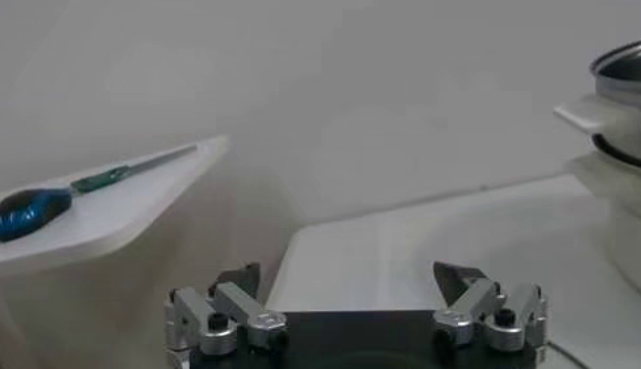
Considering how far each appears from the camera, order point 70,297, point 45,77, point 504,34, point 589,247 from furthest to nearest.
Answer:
1. point 70,297
2. point 45,77
3. point 504,34
4. point 589,247

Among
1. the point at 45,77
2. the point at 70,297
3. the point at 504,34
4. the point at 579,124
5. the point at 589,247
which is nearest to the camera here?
the point at 579,124

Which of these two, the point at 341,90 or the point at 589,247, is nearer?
the point at 589,247

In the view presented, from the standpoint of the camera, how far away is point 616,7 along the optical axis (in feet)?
2.022

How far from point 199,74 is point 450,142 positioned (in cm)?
42.9

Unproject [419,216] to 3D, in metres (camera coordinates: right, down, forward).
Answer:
(0.159, 0.051, 0.699)

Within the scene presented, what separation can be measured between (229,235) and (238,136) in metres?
0.196

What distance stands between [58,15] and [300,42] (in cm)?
39.3

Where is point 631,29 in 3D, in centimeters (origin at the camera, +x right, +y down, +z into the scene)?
(46.4, -23.0, 62.6)

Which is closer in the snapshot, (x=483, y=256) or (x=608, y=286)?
(x=608, y=286)

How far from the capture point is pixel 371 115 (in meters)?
0.707

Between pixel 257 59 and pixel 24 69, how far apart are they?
1.313ft

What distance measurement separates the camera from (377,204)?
767 millimetres

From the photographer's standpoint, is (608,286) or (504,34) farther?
(504,34)

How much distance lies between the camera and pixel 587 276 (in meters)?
0.467

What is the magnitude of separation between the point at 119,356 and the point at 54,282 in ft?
0.707

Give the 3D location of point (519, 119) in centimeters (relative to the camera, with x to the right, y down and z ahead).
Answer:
(32.1, -10.5, 68.9)

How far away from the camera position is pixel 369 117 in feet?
2.324

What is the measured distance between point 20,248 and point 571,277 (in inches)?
21.88

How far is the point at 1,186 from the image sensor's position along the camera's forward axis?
0.812 meters

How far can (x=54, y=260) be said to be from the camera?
36.7 centimetres

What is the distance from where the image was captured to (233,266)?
84.3 centimetres

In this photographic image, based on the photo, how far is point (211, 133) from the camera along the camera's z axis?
73.9 centimetres
